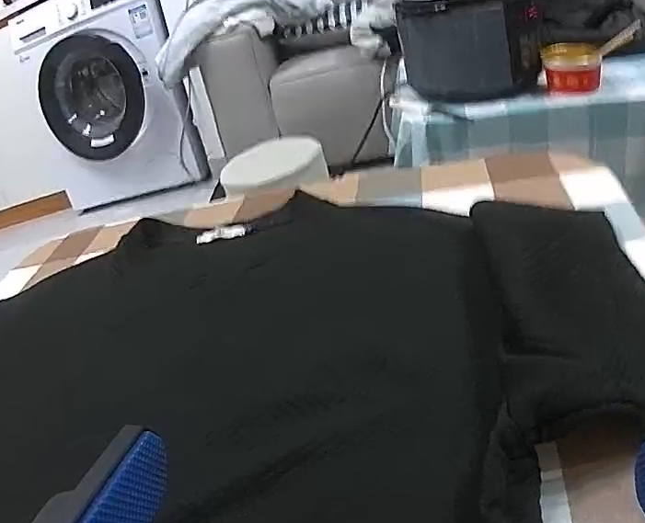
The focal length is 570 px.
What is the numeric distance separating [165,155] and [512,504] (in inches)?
80.64

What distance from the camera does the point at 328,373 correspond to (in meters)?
0.331

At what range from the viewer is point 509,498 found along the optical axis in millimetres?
211

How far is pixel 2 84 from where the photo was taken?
6.798 feet

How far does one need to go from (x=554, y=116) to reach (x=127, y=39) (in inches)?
59.81

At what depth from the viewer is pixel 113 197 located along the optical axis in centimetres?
219.4

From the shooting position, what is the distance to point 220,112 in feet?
5.717

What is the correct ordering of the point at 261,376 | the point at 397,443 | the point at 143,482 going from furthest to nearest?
the point at 261,376
the point at 397,443
the point at 143,482

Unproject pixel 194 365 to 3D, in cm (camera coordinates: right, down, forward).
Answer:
(-8.7, 6.9, 37.2)

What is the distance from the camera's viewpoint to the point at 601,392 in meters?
0.224

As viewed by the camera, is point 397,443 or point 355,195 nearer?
point 397,443

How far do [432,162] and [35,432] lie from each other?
82.7 cm

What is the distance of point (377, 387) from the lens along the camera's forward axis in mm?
310

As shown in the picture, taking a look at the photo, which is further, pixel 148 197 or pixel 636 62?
pixel 148 197

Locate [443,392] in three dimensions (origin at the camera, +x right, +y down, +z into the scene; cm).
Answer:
(6.4, 7.0, 29.3)

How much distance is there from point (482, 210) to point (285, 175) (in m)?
1.051

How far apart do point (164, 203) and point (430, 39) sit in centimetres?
134.8

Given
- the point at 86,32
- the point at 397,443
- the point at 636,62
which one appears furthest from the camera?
the point at 86,32

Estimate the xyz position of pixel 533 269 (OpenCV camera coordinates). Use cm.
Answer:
(12.6, 0.5, 32.3)

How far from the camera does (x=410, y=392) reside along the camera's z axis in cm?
30.0

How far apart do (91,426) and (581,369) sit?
0.298 metres

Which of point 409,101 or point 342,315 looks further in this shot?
point 409,101

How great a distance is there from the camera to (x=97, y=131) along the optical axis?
6.616ft
